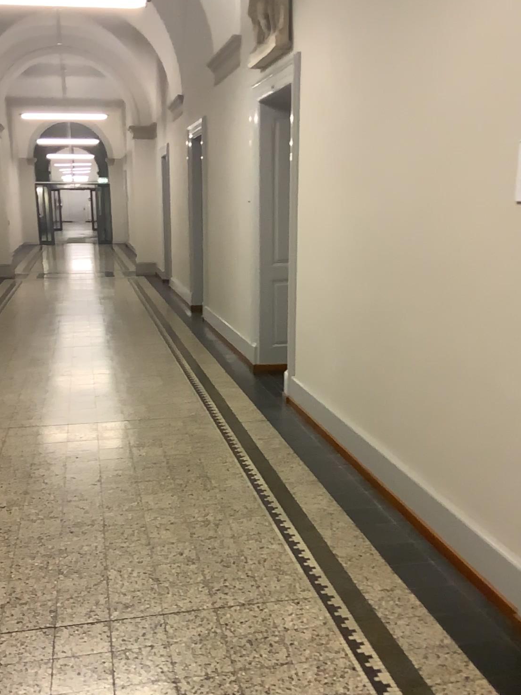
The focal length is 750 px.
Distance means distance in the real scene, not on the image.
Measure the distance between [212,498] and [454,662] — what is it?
5.53 feet

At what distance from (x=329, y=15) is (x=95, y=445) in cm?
300

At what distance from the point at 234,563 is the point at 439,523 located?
0.96m

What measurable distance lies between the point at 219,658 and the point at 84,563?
0.91 meters

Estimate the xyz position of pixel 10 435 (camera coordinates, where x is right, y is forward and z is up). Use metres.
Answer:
(-1.66, 4.91, -0.58)

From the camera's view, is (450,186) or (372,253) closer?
(450,186)

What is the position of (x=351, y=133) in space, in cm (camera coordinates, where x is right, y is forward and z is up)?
(52, 438, 122)

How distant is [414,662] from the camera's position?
2526mm

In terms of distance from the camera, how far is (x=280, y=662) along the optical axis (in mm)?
2525

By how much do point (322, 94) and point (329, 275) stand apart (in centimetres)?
112

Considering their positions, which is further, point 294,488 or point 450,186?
point 294,488

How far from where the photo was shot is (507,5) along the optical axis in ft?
9.19

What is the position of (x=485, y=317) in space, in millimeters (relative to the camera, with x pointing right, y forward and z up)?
(887, 3002, 115)

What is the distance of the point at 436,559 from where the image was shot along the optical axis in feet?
10.8

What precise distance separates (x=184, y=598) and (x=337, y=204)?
2644 millimetres

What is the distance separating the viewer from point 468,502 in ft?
10.6

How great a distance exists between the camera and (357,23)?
4.22 metres

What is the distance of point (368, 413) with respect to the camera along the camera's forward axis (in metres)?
4.37

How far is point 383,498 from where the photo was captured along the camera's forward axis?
3915mm

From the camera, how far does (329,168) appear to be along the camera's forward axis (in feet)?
15.5
